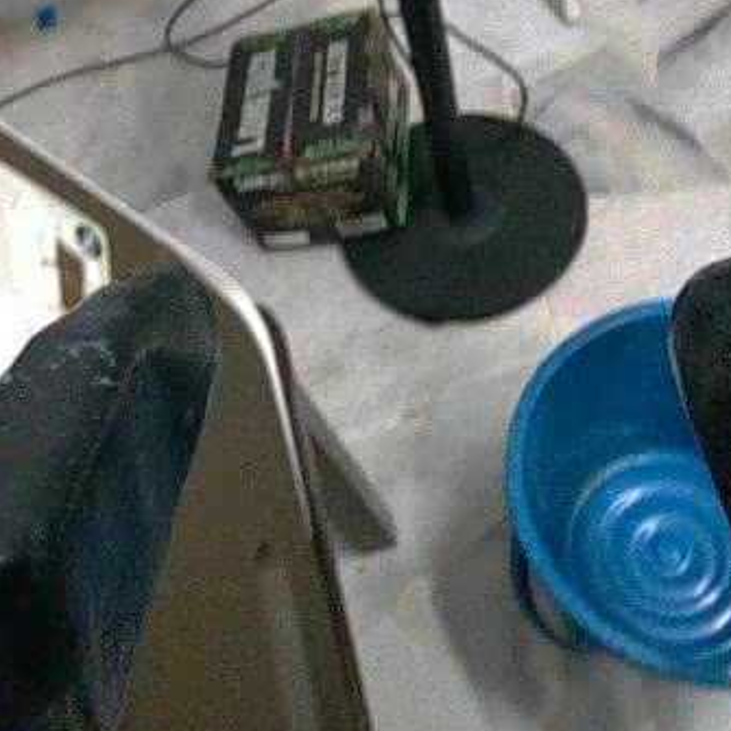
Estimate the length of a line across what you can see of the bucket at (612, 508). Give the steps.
True span ≈ 24.2 cm
Edges: (564, 342), (661, 675)
Apparent span = sqrt((661 - 564)^2 + (675 - 342)^2) = 347 px
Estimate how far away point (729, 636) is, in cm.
74.9
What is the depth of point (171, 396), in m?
0.08
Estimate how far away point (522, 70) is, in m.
1.11
